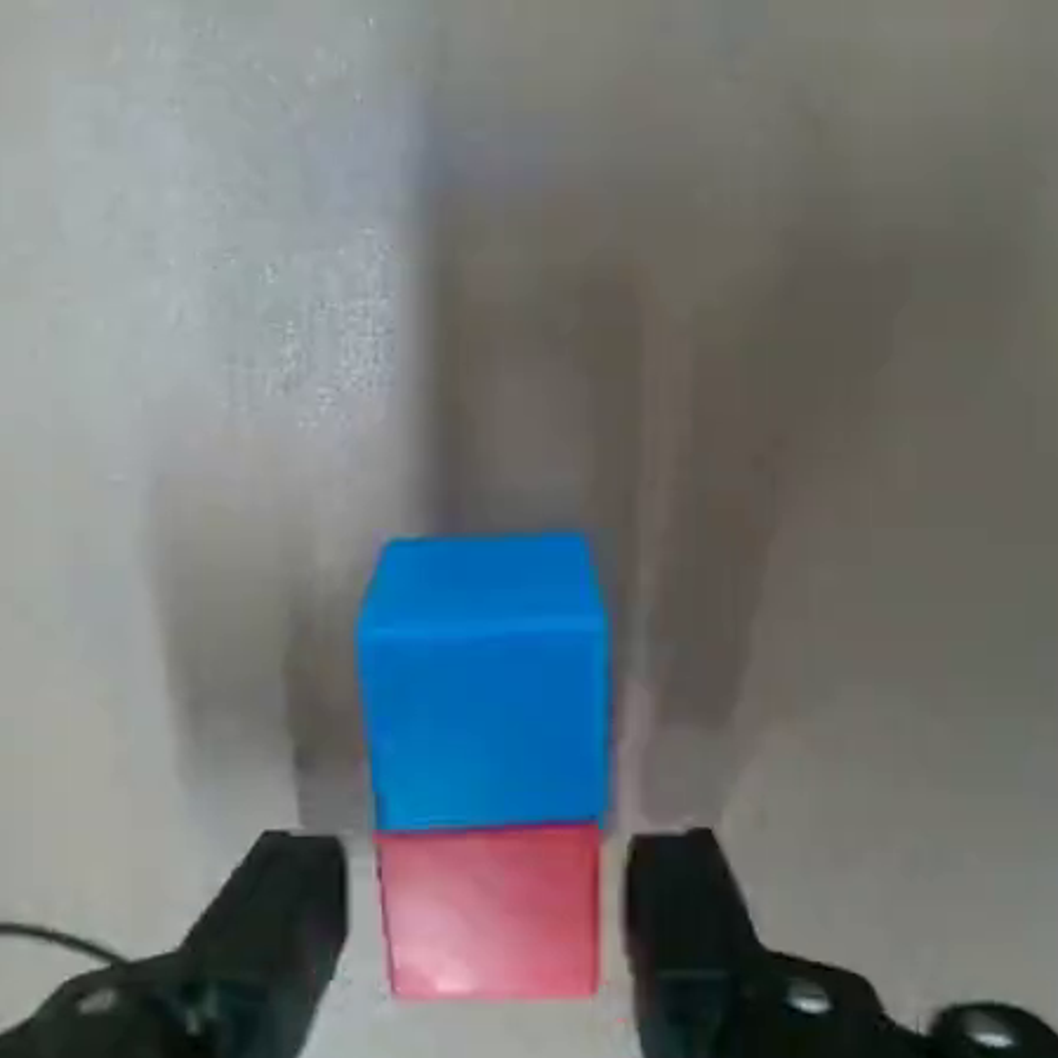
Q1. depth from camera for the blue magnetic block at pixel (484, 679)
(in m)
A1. ~0.123 meters.

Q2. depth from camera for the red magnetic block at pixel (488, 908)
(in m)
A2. ~0.135 meters.

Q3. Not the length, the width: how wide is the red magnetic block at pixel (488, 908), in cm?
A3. ~3.2 centimeters.

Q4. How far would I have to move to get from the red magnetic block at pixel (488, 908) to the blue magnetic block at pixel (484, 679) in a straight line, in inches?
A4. ~1.5 inches.

